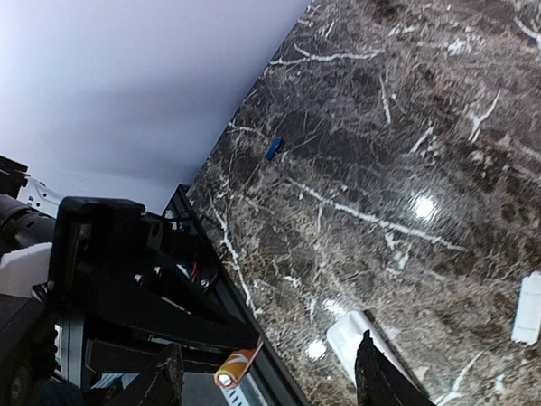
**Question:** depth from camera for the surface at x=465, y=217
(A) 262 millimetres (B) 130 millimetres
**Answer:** (A)

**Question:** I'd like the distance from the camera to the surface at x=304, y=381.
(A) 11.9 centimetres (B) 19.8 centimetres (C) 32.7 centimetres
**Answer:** (C)

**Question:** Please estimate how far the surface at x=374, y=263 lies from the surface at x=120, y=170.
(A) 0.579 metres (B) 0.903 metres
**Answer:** (A)

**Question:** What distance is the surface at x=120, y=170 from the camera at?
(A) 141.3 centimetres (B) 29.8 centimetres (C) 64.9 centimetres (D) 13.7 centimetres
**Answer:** (C)

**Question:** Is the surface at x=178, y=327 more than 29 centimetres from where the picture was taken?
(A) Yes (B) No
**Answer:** (B)

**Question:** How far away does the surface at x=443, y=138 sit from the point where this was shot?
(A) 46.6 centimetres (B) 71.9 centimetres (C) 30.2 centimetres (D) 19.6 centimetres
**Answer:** (C)

